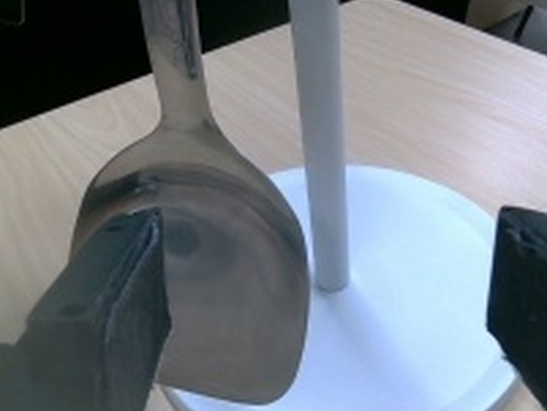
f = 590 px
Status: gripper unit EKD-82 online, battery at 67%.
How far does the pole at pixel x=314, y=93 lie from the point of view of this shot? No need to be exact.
Roughly 10 inches.
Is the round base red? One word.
No
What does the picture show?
A metal spatula hangs between dark gripper fingers, in front of a white pole on a round white base on a light wooden table.
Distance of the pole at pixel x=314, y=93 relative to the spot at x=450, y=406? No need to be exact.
Roughly 6 inches.
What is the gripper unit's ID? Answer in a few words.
EKD-82
